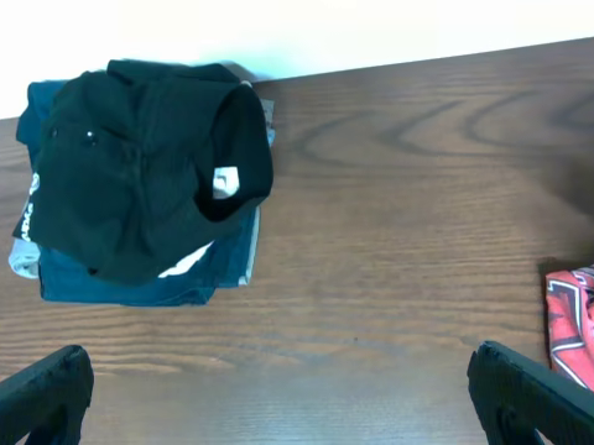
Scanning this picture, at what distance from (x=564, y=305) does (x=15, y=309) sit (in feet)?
2.020

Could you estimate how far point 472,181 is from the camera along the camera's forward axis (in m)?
0.478

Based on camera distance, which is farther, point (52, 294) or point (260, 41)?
point (260, 41)

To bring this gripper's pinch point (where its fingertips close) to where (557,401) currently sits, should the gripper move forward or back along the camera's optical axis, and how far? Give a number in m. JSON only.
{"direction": "back", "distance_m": 0.025}

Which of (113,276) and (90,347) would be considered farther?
(90,347)

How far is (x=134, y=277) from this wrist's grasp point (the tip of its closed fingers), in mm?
322

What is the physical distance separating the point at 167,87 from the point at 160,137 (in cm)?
5.1

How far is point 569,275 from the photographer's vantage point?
413 mm

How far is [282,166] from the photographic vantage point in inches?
19.74

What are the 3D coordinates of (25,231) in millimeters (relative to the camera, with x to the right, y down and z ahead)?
(-263, 9, 376)

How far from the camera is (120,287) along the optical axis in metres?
0.407

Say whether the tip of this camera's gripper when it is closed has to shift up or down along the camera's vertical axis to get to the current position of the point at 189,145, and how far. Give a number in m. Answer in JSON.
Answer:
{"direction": "up", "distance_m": 0.106}

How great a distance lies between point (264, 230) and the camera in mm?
480

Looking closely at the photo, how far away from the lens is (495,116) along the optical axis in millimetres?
498

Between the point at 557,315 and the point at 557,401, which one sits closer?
the point at 557,401

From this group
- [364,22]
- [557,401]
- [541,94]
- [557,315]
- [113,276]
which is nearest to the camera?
[557,401]

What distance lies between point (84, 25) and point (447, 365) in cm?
52.0

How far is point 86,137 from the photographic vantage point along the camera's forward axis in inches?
14.71

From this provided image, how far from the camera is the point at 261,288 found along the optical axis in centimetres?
46.2

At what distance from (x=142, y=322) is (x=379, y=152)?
347 millimetres

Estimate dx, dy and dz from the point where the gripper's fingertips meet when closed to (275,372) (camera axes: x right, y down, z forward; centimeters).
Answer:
(-1.9, 13.0, 34.0)

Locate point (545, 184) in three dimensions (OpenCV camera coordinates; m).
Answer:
(0.284, -0.043, 0.470)

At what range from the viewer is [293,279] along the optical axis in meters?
0.462

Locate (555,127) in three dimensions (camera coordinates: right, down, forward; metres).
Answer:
(0.307, -0.113, 0.488)

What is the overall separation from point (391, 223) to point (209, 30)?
0.298 m

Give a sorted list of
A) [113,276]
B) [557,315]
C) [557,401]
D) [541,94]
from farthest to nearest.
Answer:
[541,94] → [557,315] → [113,276] → [557,401]

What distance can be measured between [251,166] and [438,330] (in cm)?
26.3
